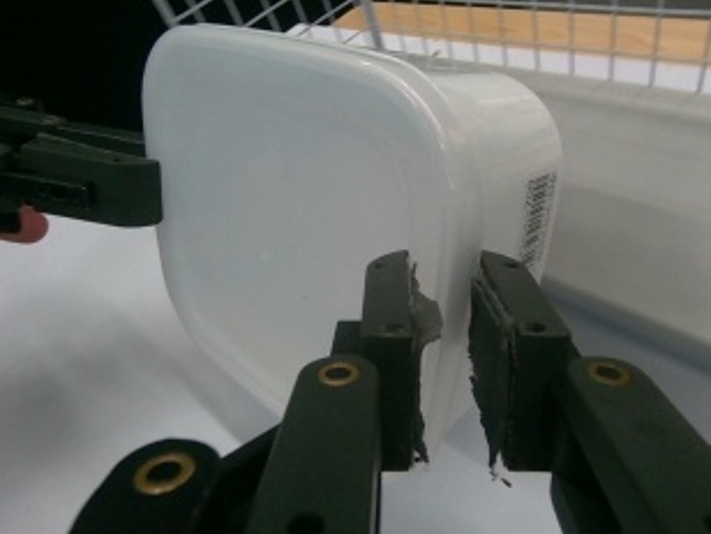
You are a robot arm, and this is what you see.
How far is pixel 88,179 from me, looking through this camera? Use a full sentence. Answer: Pixel 88,179 lies at roughly 16.7 cm from the camera.
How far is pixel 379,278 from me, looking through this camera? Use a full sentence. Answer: Pixel 379,278 lies at roughly 9.2 cm from the camera.
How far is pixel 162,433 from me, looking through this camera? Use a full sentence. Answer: Pixel 162,433 lies at roughly 25.7 cm from the camera.
